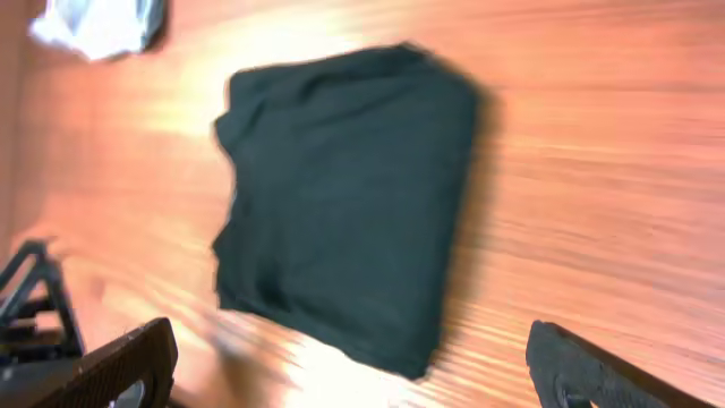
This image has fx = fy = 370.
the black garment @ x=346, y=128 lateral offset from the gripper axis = 1.3 cm left
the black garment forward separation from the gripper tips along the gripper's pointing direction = 24.9 cm
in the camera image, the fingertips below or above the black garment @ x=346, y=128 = below
